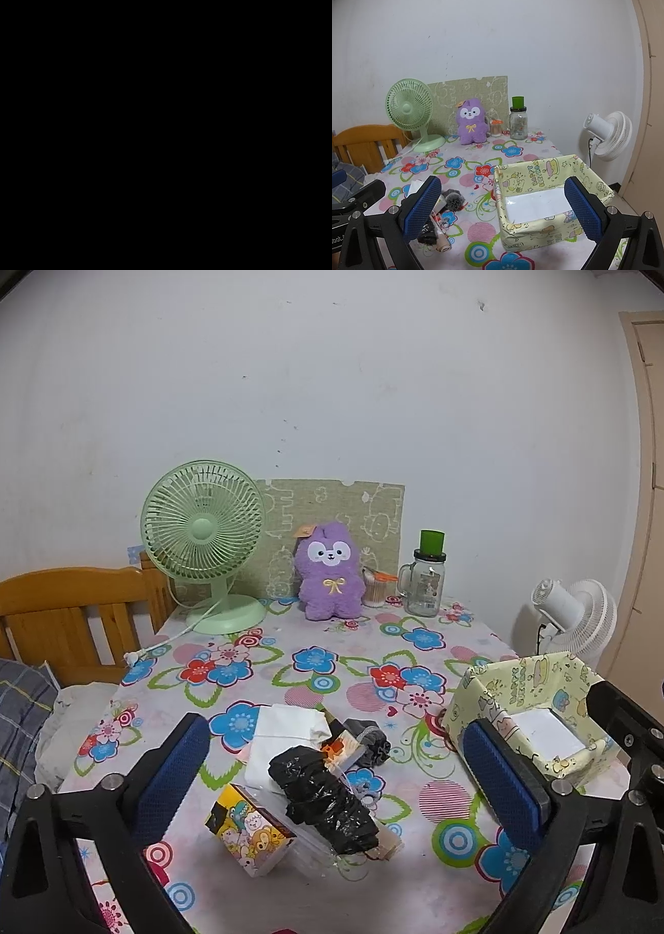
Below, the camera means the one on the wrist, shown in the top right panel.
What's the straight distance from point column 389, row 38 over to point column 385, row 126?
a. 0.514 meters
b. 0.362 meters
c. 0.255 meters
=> a. 0.514 meters
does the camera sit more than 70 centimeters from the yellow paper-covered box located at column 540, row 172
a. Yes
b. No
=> b. No
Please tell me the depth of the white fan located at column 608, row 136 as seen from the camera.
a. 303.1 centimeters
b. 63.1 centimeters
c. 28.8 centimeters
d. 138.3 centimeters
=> b. 63.1 centimeters
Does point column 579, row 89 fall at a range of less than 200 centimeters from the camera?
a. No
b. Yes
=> b. Yes
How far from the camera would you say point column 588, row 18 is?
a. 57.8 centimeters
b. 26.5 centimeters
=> a. 57.8 centimeters
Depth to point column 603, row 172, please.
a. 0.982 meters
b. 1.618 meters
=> a. 0.982 meters
